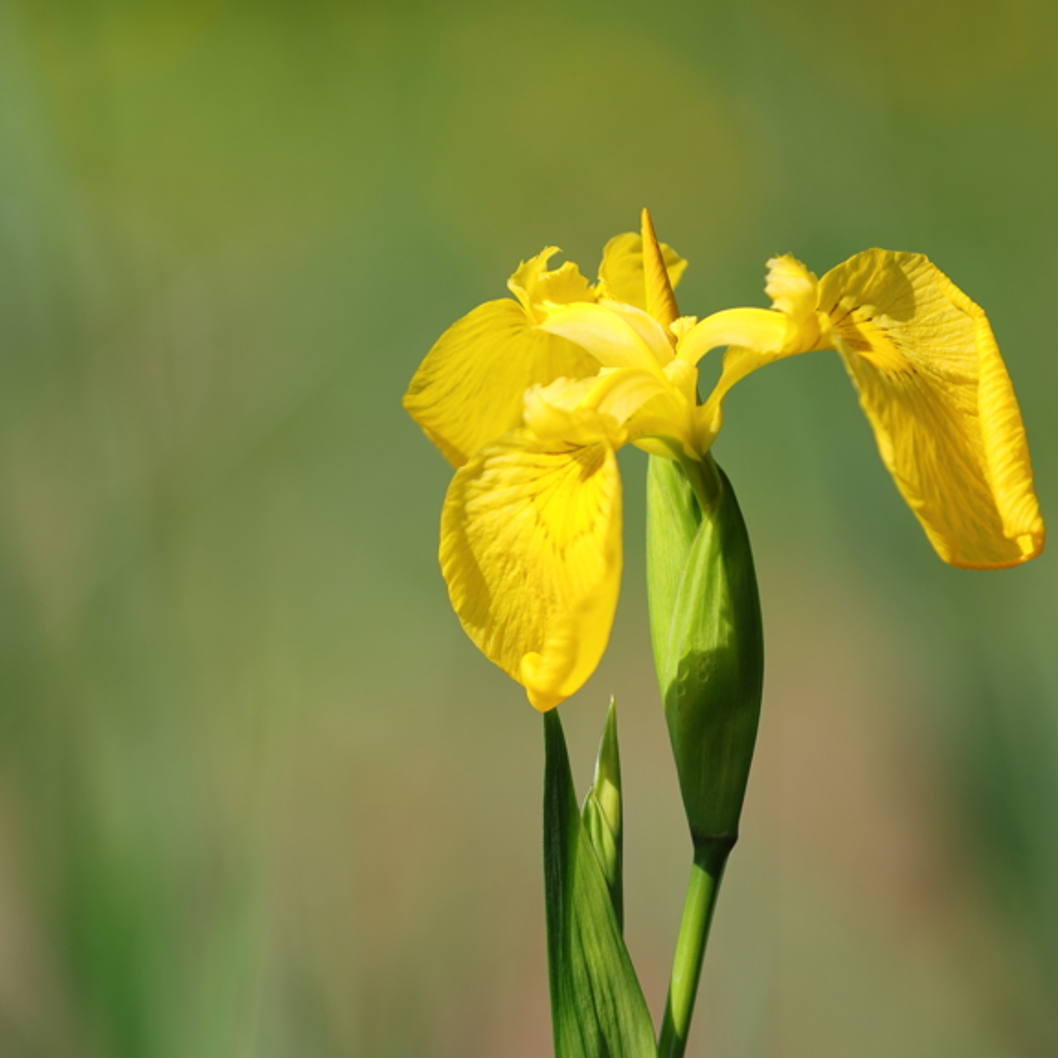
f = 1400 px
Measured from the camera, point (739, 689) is 179 millimetres away.
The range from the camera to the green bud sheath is 179 millimetres.
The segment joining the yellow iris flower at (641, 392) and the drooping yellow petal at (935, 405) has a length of 43 millimetres.
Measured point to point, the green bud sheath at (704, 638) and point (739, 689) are 8 millimetres apart.
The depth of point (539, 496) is 176 millimetres.
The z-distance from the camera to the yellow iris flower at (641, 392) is 177 millimetres.
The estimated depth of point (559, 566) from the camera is 170 millimetres.
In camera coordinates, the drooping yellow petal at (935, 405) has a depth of 188 millimetres.
